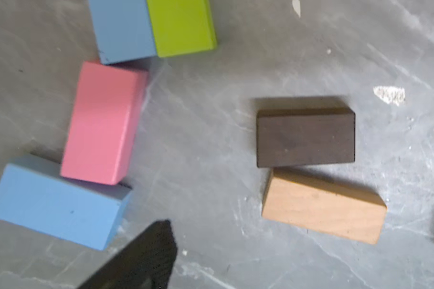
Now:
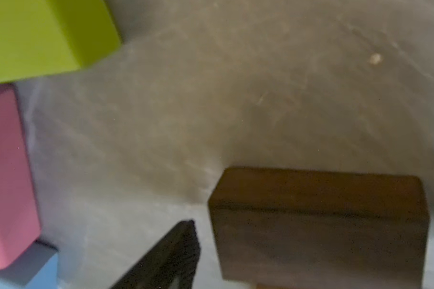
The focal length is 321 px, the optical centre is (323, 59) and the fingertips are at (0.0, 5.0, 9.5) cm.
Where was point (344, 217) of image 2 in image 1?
[320, 116]
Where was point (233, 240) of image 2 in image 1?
[267, 137]
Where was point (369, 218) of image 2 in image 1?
[331, 115]
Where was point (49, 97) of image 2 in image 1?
[166, 76]
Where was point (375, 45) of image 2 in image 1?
[328, 45]
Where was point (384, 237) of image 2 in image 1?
[338, 125]
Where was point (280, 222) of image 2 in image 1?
[291, 122]
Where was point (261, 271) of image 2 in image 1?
[278, 156]
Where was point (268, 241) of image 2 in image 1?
[284, 135]
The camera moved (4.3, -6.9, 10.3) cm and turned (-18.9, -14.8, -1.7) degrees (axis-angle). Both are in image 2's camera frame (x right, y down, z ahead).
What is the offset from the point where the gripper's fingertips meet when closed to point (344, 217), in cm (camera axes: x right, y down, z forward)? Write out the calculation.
Match in image 1: (320, 116)
Lens distortion: small
Without the rotation = (320, 116) rotated by (18.9, 14.8, 1.7) degrees = (405, 10)
Shift in y = 10 − 217 = -207 px
Pixels from centre = 10 − 59 = -49 px
Depth = (focal length × move down − pixels from centre × move ahead) ÷ shift = (321 × (-6.9) − (-49) × 10.3) ÷ (-207) = (-2214.9 − (-504.7)) ÷ (-207) = -1710.2 ÷ (-207) = 8.3 cm
Right of the camera ≈ 0.5 cm
Down from the camera ≈ 3.8 cm
Offset = (right, down, depth) − fingertips = (0.5, 3.8, 8.3) − (0.0, 5.0, 9.5) = (0.5, -1.2, -1.2) cm
Would closing now pinch that exact spot? maybe
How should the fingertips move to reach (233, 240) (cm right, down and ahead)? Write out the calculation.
Match in image 1: (267, 137)
Lens distortion: small
Without the rotation = (267, 137) rotated by (18.9, 14.8, 1.7) degrees = (351, 28)
Shift in y = 28 − 240 = -212 px
Pixels from centre = 28 − 59 = -31 px
Depth = (focal length × move down − pixels from centre × move ahead) ÷ shift = (321 × (-6.9) − (-31) × 10.3) ÷ (-212) = (-2214.9 − (-319.3)) ÷ (-212) = -1895.6 ÷ (-212) = 8.9 cm
Right of the camera ≈ -2.5 cm
Down from the camera ≈ 4.7 cm
Offset = (right, down, depth) − fingertips = (-2.5, 4.7, 8.9) − (0.0, 5.0, 9.5) = (-2.5, -0.3, -0.6) cm
Would closing now pinch that exact spot? maybe
